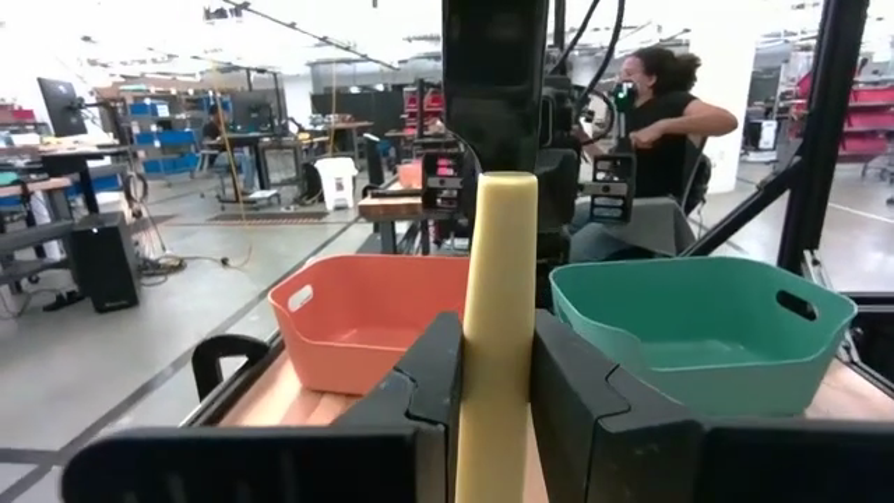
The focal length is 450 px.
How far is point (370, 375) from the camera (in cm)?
51.1
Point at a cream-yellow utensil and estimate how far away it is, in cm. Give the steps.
Location: (502, 322)
Edge pixels: (463, 336), (533, 339)
Apparent size = √((533 - 463)² + (339 - 336)²) = 70 px
Actual size ≈ 1.4 cm
Depth = focal length × actual size / apparent size = 450 × 1.4 / 70 = 9.0 cm
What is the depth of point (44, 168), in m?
3.331
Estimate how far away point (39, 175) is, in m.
3.324
